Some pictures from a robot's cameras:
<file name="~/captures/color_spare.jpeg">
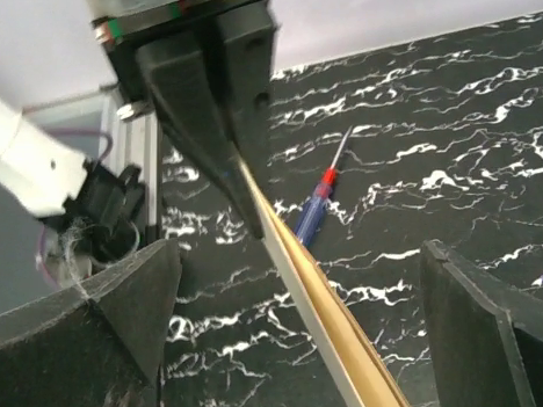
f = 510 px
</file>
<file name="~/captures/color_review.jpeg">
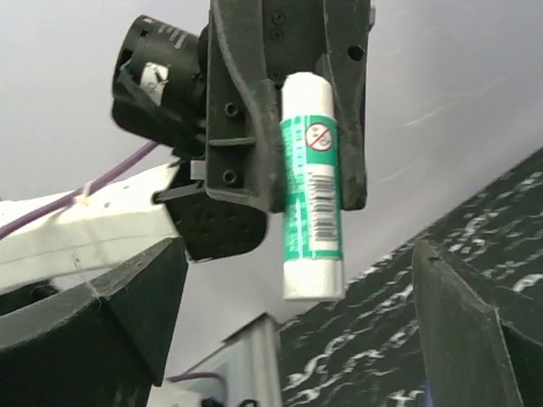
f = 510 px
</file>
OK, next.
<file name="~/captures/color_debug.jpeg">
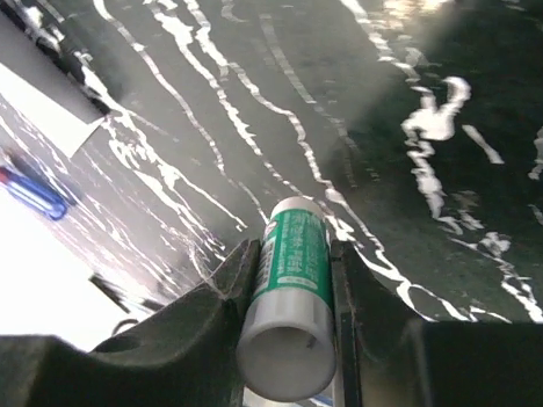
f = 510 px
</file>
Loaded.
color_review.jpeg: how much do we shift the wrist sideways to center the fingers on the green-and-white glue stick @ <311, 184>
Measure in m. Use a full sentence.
The arm's lateral step to align the jaws with the green-and-white glue stick @ <311, 184> is 0.005 metres right.
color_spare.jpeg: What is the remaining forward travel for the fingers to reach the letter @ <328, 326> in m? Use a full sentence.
Counting only the direction the gripper points, the letter @ <328, 326> is ahead of the jaw tips by 0.005 metres.
